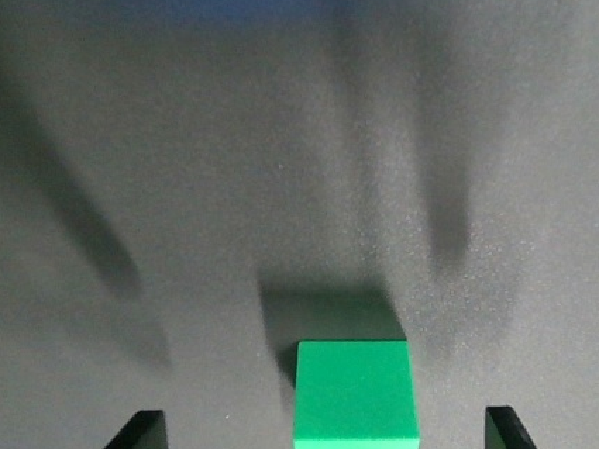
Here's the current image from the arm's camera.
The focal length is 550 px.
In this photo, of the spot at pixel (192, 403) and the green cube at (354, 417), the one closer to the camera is the green cube at (354, 417).
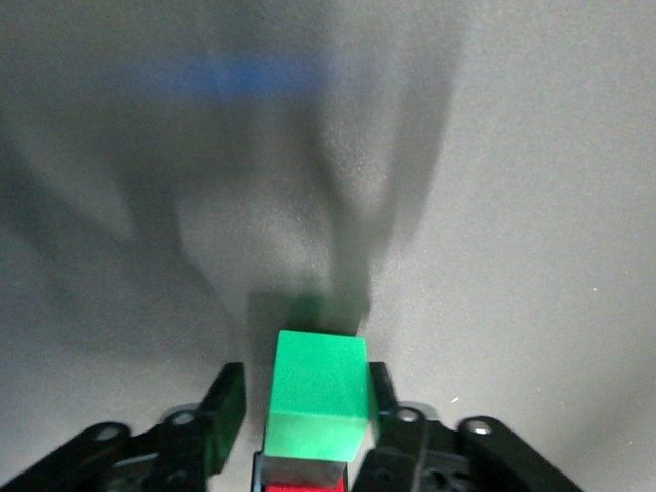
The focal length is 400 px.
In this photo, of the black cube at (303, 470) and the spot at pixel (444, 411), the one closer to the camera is the black cube at (303, 470).
